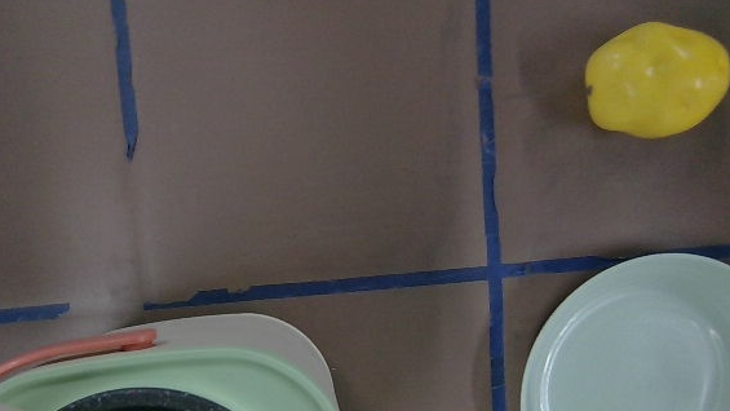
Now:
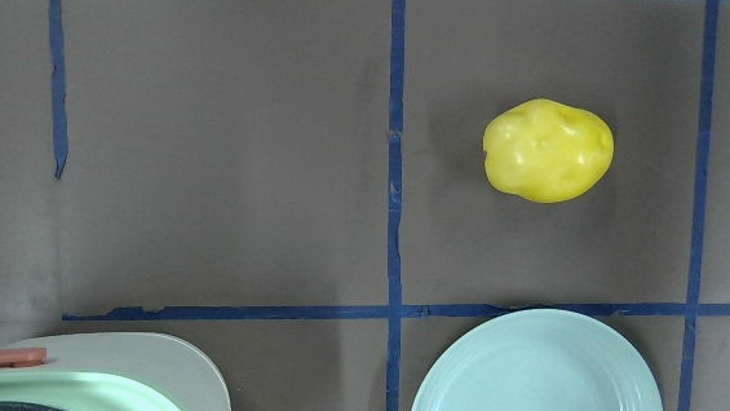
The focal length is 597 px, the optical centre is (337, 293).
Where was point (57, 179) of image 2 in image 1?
[129, 159]
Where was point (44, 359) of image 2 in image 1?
[154, 341]
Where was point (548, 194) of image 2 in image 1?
[661, 127]
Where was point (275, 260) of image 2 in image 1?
[364, 227]
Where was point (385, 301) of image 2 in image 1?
[484, 262]
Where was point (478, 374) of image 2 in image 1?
[591, 332]
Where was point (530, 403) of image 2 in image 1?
[648, 360]
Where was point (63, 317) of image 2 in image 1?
[145, 306]
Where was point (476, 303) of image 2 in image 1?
[581, 255]
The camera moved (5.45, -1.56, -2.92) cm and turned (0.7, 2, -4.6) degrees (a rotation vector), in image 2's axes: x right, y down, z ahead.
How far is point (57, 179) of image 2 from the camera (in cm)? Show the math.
Same point in image 1: (129, 159)
Lens distortion: small
With the camera's turn undone = (129, 159) rotated by (-0.7, -2, 4.6) degrees = (117, 148)
Parallax in x = 117 − 57 = 60 px
Pixels from centre = 117 − 337 = -220 px
Depth = (focal length × move right − pixels from centre × move ahead) / parallax = (597 × 5.45 − (-220) × (-2.92)) / 60 = (3253.65 − 642.4) / 60 = 2611.25 / 60 = 43.5 cm
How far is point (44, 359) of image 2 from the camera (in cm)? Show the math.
Same point in image 1: (154, 341)
Lens distortion: small
With the camera's turn undone = (154, 341) rotated by (-0.7, -2, 4.6) degrees = (127, 333)
Parallax in x = 127 − 44 = 83 px
Pixels from centre = 127 − 337 = -210 px
Depth = (focal length × move right − pixels from centre × move ahead) / parallax = (597 × 5.45 − (-210) × (-2.92)) / 83 = (3253.65 − 613.2) / 83 = 2640.45 / 83 = 31.8 cm
